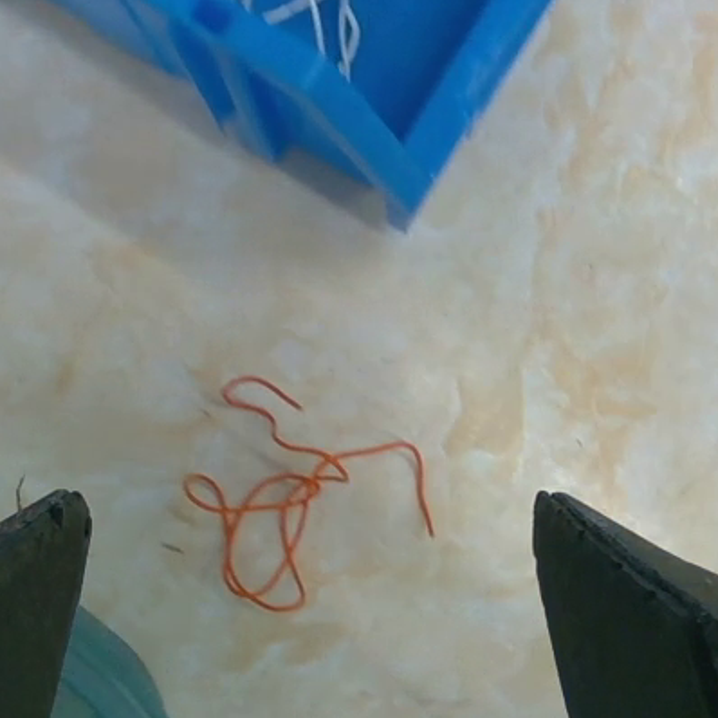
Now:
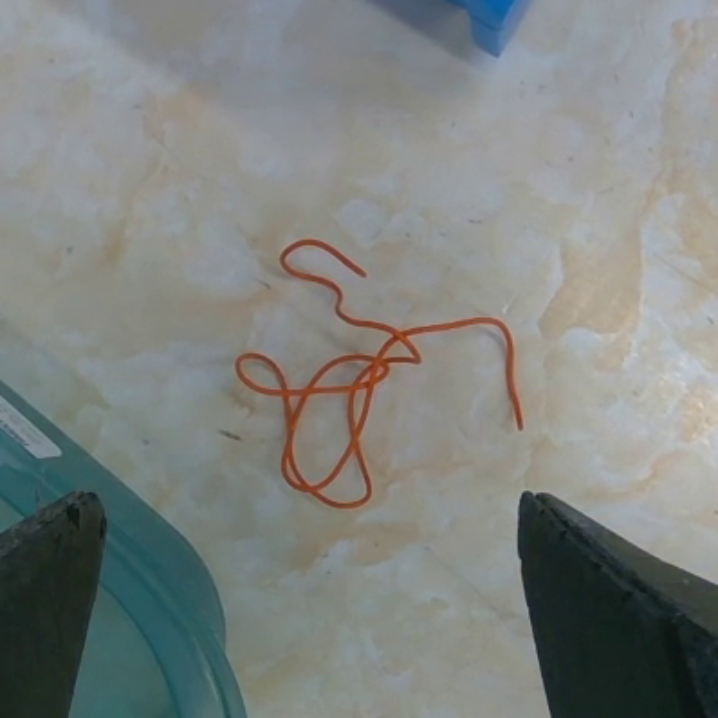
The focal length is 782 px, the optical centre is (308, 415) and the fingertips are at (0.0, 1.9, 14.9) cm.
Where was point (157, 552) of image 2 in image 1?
[109, 660]
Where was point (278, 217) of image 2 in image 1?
[217, 354]
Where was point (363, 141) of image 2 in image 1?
[292, 292]
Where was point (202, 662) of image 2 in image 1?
out of view
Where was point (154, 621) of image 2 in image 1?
[111, 704]
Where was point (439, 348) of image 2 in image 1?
[362, 468]
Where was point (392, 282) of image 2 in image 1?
[319, 411]
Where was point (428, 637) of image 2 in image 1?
out of view
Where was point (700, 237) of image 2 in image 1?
[567, 375]
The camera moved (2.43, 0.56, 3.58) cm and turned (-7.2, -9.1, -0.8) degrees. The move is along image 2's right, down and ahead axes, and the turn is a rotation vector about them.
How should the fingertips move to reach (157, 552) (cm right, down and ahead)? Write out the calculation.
Match in image 1: (109, 660)
Lens distortion: small
Without the rotation = (109, 660) rotated by (7.2, 9.1, 0.8) degrees = (239, 549)
Shift in x = 239 - 157 = 82 px
Pixels from centre = 239 - 308 = -69 px
Depth = (focal length * move right - pixels from centre * move ahead) / shift = (782 * 2.43 - (-69) * 3.58) / 82 = (1900.26 - (-247.02)) / 82 = 2147.28 / 82 = 26.2 cm
Right of the camera = (x - centre x) * depth / focal length = (157 - 308) * 26.2 / 782 = -5.1 cm
Down from the camera = (y - centre y) * depth / focal length = (552 - 415) * 26.2 / 782 = 4.6 cm
From the fingertips = (right, down, depth) - fingertips = (-5.1, 4.6, 26.2) - (0.0, 1.9, 14.9) = (-5.1, 2.7, 11.3) cm
Is that point where the fingertips would close? no
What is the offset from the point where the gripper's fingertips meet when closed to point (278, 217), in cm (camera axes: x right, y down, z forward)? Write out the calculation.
Match in image 1: (217, 354)
Lens distortion: small
Without the rotation = (217, 354) rotated by (7.2, 9.1, 0.8) degrees = (343, 254)
Shift in x = 343 - 278 = 65 px
Pixels from centre = 343 - 308 = 35 px
Depth = (focal length * move right - pixels from centre * move ahead) / shift = (782 * 2.43 - 35 * 3.58) / 65 = (1900.26 - 125.3) / 65 = 1774.96 / 65 = 27.3 cm
Right of the camera = (x - centre x) * depth / focal length = (278 - 308) * 27.3 / 782 = -1.0 cm
Down from the camera = (y - centre y) * depth / focal length = (217 - 415) * 27.3 / 782 = -6.9 cm
From the fingertips = (right, down, depth) - fingertips = (-1.0, -6.9, 27.3) - (0.0, 1.9, 14.9) = (-1.0, -8.8, 12.4) cm
Is that point where the fingertips would close? no
